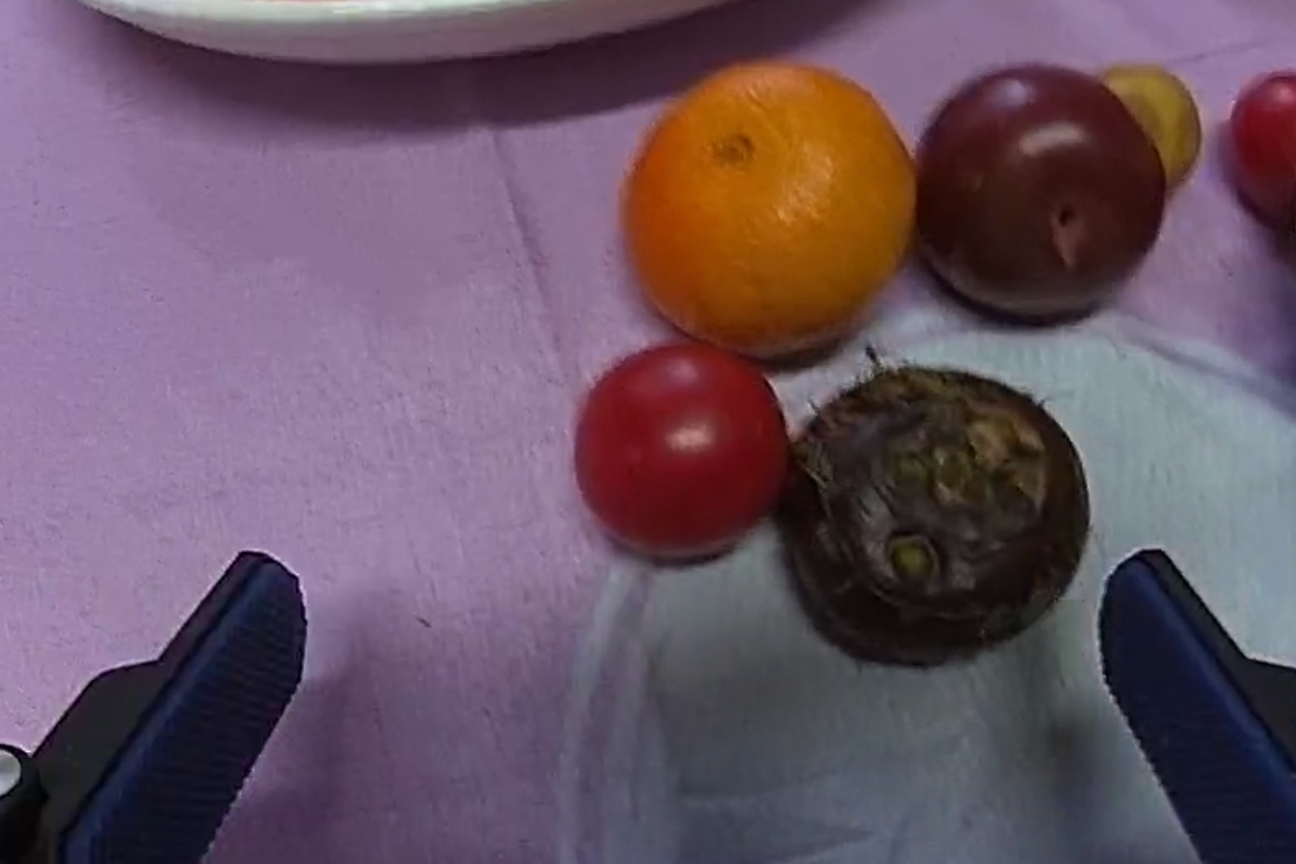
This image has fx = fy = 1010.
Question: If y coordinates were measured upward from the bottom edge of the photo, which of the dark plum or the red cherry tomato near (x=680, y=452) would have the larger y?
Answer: The dark plum

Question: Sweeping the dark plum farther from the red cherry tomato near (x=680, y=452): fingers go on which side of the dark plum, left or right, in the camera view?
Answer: Left

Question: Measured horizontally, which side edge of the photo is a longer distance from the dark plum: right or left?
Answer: Left

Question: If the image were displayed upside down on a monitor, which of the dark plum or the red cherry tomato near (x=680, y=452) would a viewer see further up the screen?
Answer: The red cherry tomato

